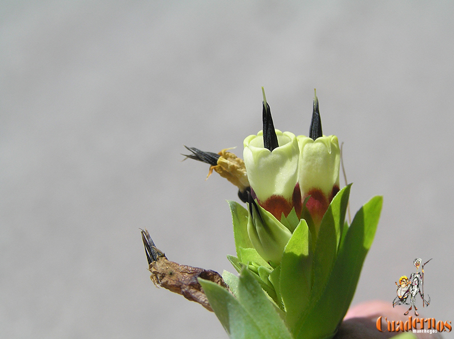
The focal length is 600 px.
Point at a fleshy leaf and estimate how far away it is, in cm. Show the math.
Position in the image: (329, 241)
Edges: (314, 299), (343, 187)
Span in pixels = √((343 - 314)² + (299 - 187)²) = 116 px
Real span ≈ 1.7 cm
Distance = focal length · real span / span in pixels = 600 · 1.7 / 116 = 8.8 cm
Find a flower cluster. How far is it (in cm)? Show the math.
Position in the image: (287, 180)
Edges: (267, 260), (315, 96)
Span in pixels = √((315 - 267)² + (260 - 96)²) = 171 px
Real span ≈ 2.5 cm
Distance = focal length · real span / span in pixels = 600 · 2.5 / 171 = 8.8 cm
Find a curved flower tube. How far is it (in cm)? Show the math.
Position in the image: (318, 173)
Edges: (317, 229), (321, 136)
Span in pixels = √((321 - 317)² + (229 - 136)²) = 93 px
Real span ≈ 1.4 cm
Distance = focal length · real span / span in pixels = 600 · 1.4 / 93 = 9.0 cm
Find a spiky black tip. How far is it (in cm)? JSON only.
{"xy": [268, 126], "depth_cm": 8.7}
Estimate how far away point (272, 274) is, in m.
0.089
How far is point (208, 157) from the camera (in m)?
0.101
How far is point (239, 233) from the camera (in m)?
0.096
